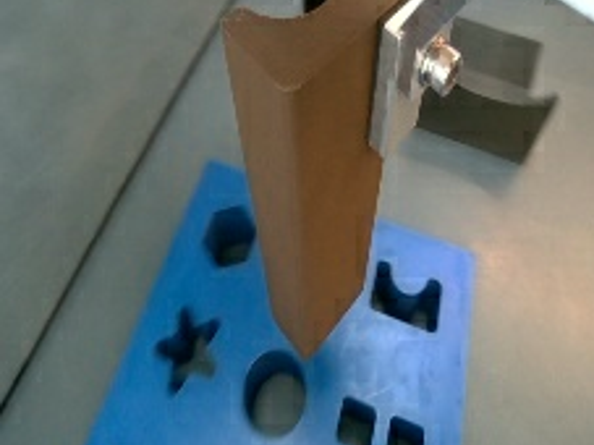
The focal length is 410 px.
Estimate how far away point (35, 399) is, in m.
0.314
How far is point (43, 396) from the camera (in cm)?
31.5
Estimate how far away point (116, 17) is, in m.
0.379
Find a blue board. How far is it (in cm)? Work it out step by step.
Position in the image: (380, 425)
Endpoints: (137, 333), (459, 444)
Apparent span = √((459 - 137)² + (444 - 333)²) = 341 px
Actual span ≈ 22.5 cm
Depth = focal length × actual span / apparent span = 410 × 22.5 / 341 = 27.1 cm
